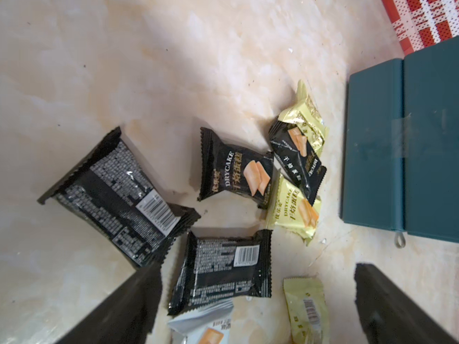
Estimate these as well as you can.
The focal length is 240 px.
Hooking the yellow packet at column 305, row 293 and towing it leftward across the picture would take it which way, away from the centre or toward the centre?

Toward the centre.

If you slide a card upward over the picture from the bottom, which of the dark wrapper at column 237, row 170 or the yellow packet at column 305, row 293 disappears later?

The dark wrapper.

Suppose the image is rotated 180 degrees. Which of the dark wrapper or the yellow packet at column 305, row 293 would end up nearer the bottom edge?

The dark wrapper.

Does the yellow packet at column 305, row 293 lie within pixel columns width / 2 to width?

Yes.

